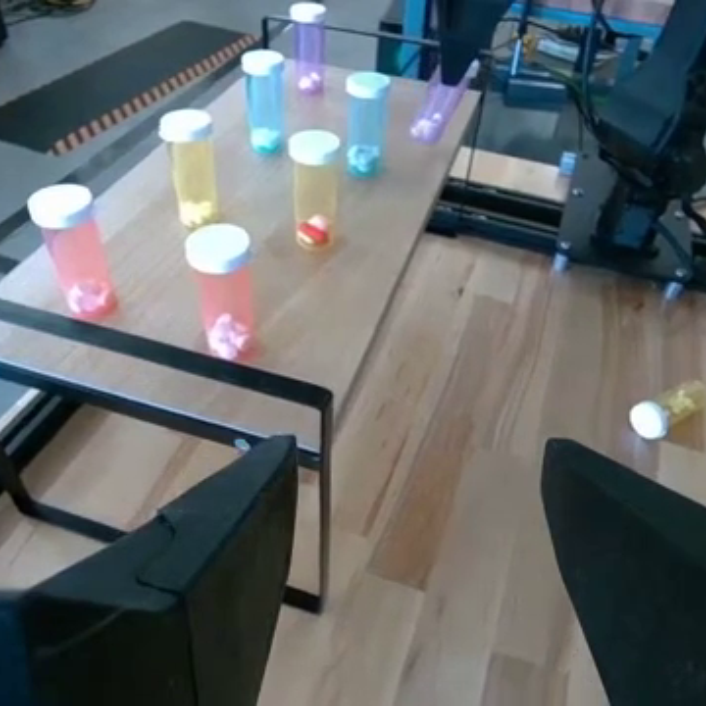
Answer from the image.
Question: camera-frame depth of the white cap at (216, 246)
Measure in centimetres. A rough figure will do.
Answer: 26

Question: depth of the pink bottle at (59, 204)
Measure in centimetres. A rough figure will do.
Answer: 28

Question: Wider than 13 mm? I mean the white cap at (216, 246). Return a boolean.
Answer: true

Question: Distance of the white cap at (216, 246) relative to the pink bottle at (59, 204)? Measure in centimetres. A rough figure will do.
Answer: 8

